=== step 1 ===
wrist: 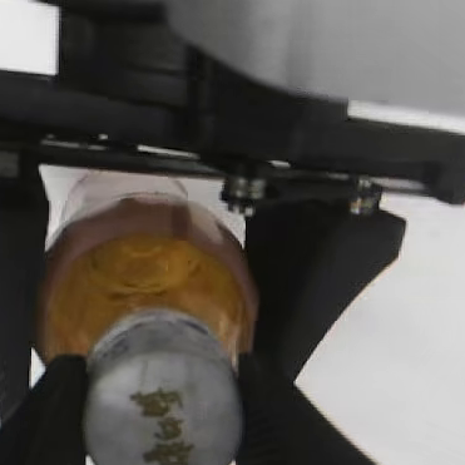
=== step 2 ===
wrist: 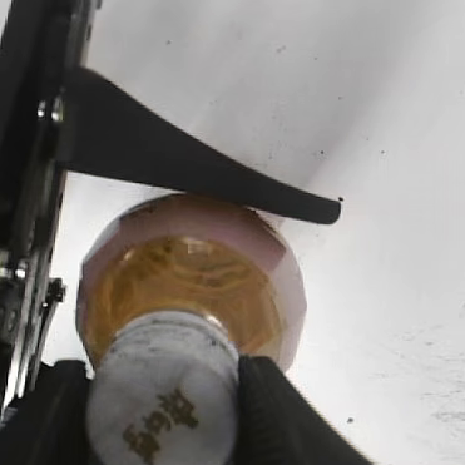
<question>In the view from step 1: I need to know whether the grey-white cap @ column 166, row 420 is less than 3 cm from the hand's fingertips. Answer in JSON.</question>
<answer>{"value": true}</answer>
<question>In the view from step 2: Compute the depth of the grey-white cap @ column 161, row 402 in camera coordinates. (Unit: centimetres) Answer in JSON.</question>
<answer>{"value_cm": 11.0}</answer>
